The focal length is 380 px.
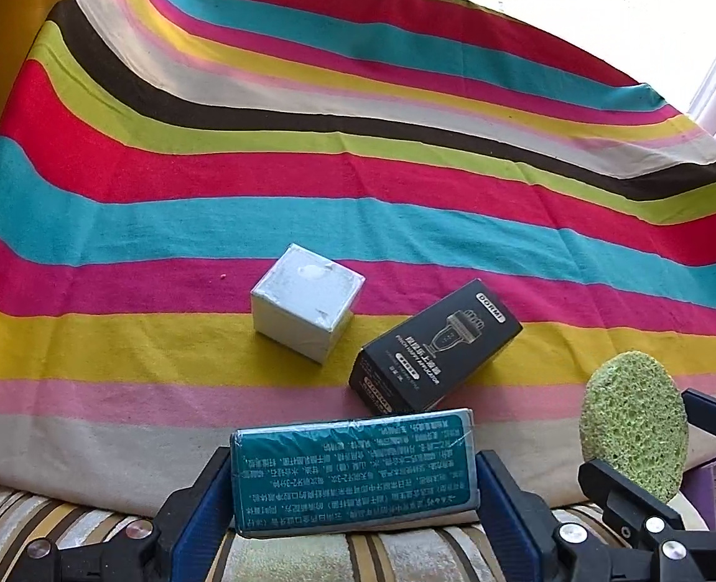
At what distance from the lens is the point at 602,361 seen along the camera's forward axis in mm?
234

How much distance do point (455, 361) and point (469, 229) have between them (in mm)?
151

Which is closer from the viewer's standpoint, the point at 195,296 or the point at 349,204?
the point at 195,296

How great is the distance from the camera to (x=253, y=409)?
0.590 feet

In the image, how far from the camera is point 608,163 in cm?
46.1

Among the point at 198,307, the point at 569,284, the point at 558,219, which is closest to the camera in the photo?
the point at 198,307

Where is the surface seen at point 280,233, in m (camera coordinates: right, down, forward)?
(-0.053, -0.040, 0.257)

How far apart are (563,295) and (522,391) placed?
101mm

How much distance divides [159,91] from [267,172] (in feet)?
0.564

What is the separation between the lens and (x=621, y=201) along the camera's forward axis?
0.407 metres

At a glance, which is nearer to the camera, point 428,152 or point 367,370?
point 367,370

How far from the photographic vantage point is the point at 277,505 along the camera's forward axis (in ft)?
0.284

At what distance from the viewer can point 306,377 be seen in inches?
7.68

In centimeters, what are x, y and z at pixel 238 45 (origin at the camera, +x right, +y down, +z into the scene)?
(-15.0, -32.6, 40.8)

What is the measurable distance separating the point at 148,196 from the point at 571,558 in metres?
0.325

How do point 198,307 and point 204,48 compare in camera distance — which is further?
point 204,48

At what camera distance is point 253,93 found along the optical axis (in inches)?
15.03

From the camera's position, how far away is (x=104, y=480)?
0.463 feet

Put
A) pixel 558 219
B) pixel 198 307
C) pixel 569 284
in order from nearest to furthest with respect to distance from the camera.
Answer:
pixel 198 307
pixel 569 284
pixel 558 219

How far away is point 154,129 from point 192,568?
361mm

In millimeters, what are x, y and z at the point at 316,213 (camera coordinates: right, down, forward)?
(-30, -56, 274)

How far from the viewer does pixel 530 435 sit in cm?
19.1

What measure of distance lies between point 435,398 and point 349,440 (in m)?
0.070
